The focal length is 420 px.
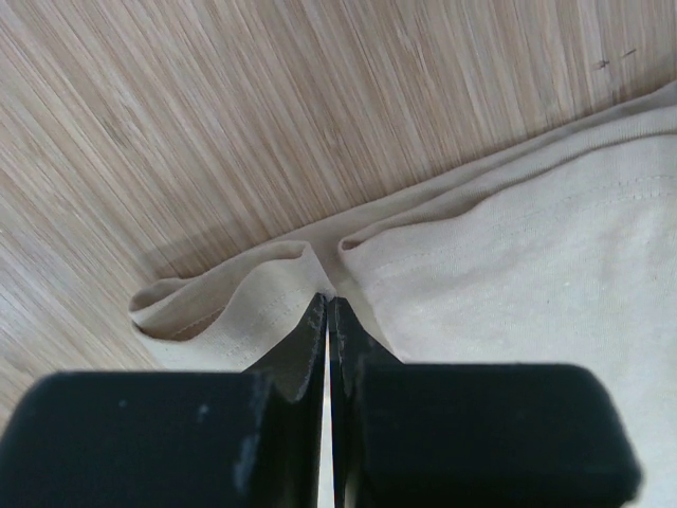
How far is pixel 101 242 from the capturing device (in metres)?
0.151

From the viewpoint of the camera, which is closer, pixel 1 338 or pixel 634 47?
pixel 634 47

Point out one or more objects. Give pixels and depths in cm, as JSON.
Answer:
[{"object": "cloth", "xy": [498, 266], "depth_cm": 15.8}]

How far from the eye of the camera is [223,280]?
0.153 m

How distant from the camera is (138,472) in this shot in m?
0.029

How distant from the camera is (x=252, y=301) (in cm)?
15.4

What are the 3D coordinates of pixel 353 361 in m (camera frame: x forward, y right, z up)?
(0.089, 0.003, -0.023)

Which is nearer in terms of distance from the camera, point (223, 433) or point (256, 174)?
point (223, 433)

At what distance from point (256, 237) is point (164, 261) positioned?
0.037 meters

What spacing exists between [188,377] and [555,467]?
29 mm

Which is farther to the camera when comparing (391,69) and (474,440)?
(391,69)

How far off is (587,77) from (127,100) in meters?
0.147

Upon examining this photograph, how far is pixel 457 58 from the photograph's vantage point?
12.9 centimetres

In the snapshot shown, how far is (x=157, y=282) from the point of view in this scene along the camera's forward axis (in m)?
0.158

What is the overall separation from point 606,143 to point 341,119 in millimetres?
92

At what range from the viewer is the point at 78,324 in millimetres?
167

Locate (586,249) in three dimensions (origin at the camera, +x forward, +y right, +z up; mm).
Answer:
(157, 94, 3)

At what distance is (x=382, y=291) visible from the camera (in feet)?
0.525
